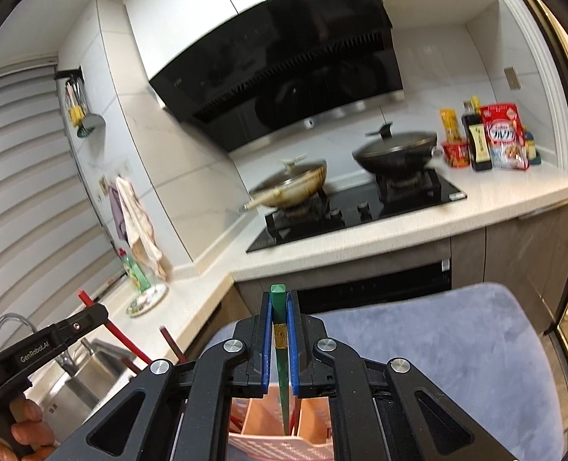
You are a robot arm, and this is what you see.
Work out how far pixel (341, 276) is from the camera's viewpoint. -> 65.7 cm.
Where along the depth axis is pixel (383, 92), counting from the camera? -> 80.9 cm.
Which of pixel (297, 165) and pixel (256, 53) is at the front, depth-wise? -> Pixel (256, 53).
Is pixel (175, 91) nearer the camera than pixel (281, 126), or is it the reverse? -> Pixel (175, 91).
How far from the camera would you say pixel (92, 154) is? -> 73.8 cm.
Let me check the distance from pixel (175, 91) to pixel (281, 126). -> 49.1 cm.
